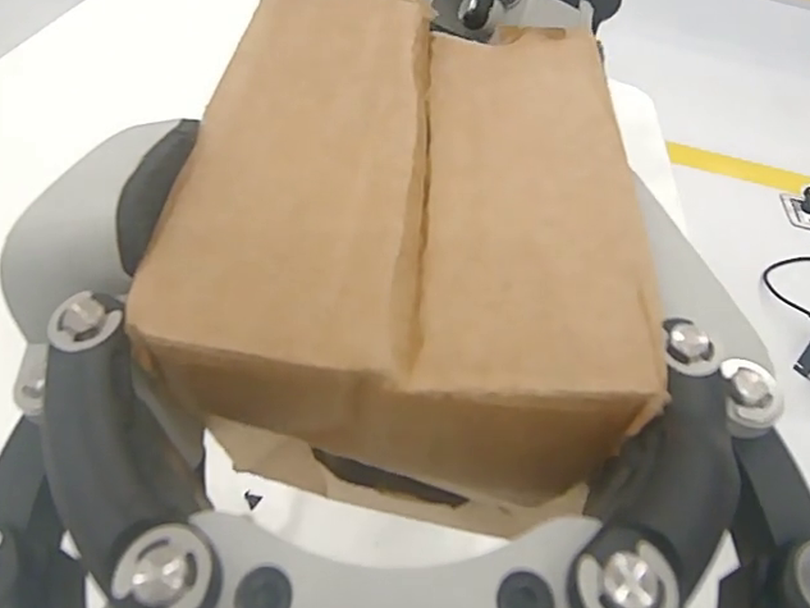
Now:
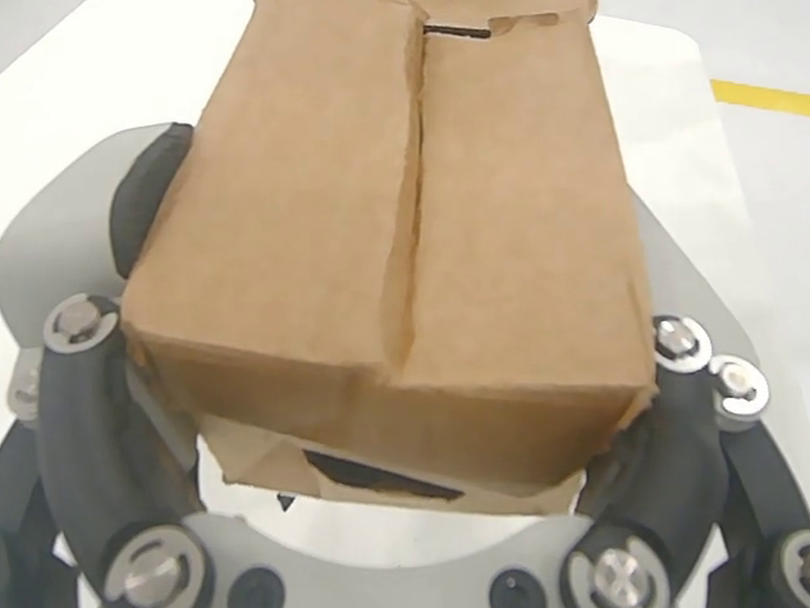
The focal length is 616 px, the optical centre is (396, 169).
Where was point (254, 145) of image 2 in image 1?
moved
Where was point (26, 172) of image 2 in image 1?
[6, 167]
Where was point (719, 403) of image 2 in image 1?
on the gripper
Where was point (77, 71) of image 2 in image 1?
[62, 74]
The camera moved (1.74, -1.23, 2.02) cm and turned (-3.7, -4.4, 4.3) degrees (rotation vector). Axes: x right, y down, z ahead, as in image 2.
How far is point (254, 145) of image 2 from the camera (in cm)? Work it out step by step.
Match in image 1: it moved, so can't triangulate
Depth by eye ≈ 11.0 cm
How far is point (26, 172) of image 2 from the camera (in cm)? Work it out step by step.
Match in image 1: (6, 167)
Lens distortion: small
Without the rotation = (6, 167) rotated by (3.7, 4.4, -4.3) degrees = (68, 154)
Disparity in x = 68 - 26 = 42 px
Pixels from centre = 68 - 396 = -328 px
Depth = (focal length · move right - pixels from centre · move ahead) / disparity = (616 · 1.74 - (-328) · 2.02) / 42 = (1071.84 - (-662.56)) / 42 = 1734.4 / 42 = 41.3 cm
